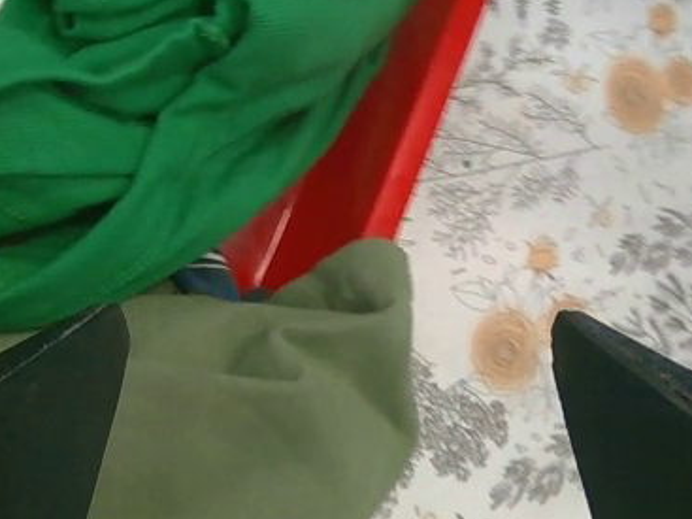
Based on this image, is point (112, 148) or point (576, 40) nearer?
point (112, 148)

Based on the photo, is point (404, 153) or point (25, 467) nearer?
point (25, 467)

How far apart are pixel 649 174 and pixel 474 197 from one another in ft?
0.399

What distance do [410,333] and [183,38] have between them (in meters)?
0.120

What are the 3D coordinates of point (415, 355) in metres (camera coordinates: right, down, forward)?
(0.033, 0.046, 0.355)

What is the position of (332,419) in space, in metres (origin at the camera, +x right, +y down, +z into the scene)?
(-0.004, 0.051, 0.236)

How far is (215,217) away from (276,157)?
0.039 metres

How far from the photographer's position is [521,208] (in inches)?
15.17

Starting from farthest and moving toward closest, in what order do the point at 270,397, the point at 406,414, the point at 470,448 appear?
the point at 470,448
the point at 406,414
the point at 270,397

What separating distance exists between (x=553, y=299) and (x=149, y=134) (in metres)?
0.234

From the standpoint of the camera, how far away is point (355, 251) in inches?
9.94

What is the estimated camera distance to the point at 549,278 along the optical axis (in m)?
0.389

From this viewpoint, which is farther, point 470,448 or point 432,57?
point 470,448

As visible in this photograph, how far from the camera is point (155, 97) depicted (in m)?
0.247

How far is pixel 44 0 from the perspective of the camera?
0.225m

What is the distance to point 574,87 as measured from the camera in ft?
1.332

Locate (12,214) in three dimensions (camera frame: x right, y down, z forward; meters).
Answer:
(-0.101, -0.014, 0.222)

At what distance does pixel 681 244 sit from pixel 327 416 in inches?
11.32

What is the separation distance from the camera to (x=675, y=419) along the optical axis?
0.319 feet

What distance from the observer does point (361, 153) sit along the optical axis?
0.296 metres

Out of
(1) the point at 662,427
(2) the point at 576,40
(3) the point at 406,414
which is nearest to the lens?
(1) the point at 662,427

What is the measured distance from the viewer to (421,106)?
10.86 inches

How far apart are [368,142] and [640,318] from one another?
8.28 inches
